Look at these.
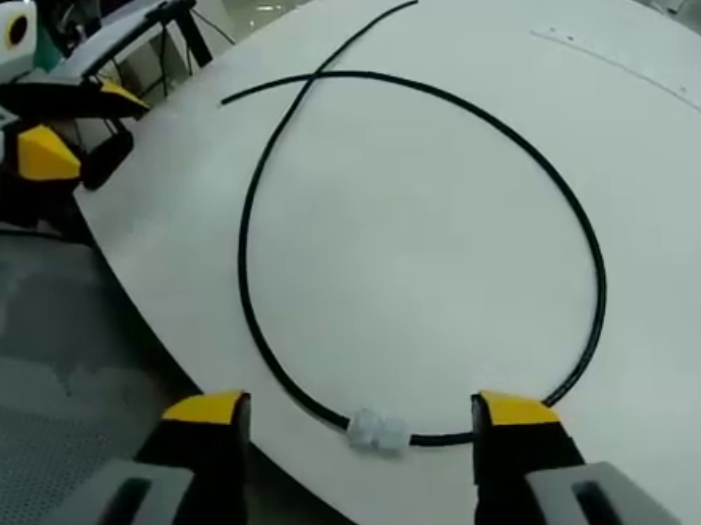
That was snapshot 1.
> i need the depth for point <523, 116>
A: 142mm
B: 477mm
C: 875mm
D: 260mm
D
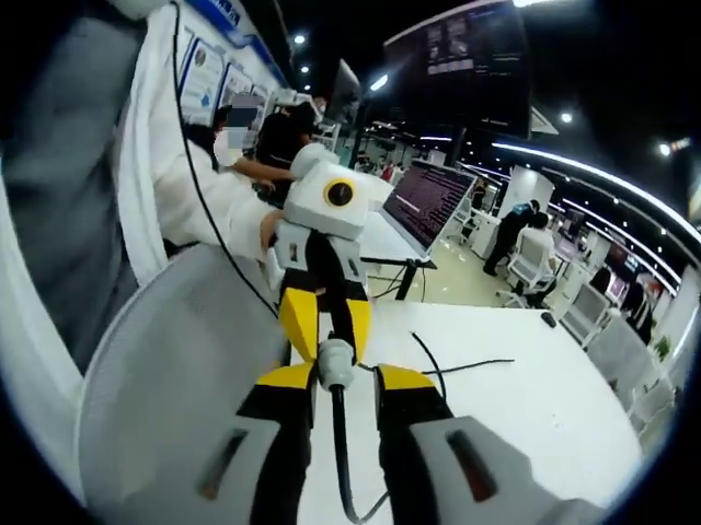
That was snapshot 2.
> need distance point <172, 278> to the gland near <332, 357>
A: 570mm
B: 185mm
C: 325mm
B
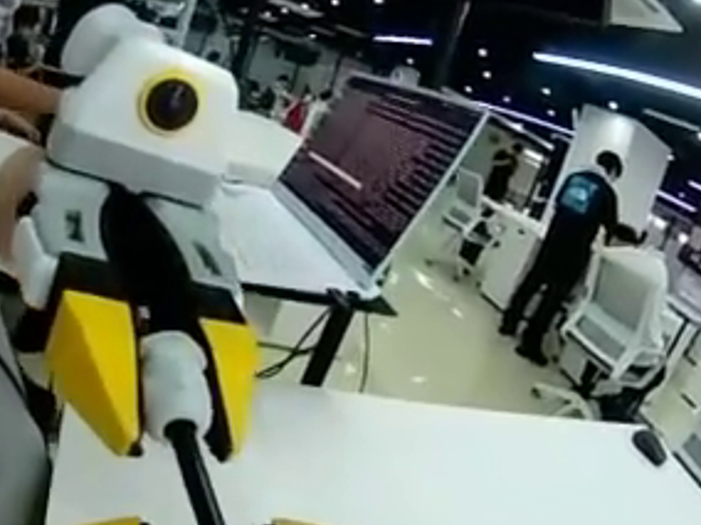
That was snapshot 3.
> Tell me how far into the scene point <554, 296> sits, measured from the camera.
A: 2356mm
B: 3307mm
B
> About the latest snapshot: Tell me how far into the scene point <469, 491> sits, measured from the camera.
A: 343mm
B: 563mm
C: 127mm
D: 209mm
B
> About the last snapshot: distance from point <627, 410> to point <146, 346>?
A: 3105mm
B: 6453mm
A
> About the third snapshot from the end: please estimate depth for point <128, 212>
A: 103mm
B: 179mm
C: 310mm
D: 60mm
C
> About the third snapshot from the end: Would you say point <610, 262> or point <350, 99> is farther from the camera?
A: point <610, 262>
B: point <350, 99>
B
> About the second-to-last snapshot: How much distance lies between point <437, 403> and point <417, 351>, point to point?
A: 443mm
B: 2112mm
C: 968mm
A
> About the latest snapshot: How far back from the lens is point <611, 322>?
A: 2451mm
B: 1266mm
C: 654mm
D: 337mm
A
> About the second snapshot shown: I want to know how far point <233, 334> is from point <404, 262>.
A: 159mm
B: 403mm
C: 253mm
B
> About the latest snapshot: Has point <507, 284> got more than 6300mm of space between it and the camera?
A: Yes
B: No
B
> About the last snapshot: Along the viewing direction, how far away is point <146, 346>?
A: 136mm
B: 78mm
A
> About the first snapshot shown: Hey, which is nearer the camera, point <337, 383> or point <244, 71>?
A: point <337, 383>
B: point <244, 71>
A
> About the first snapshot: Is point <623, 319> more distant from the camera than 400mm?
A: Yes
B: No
B
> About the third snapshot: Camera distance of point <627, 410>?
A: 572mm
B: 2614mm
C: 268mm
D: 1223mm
B
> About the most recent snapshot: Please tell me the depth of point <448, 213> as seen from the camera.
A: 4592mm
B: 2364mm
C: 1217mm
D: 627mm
A
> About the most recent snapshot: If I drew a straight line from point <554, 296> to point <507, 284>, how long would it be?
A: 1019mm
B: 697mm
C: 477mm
B
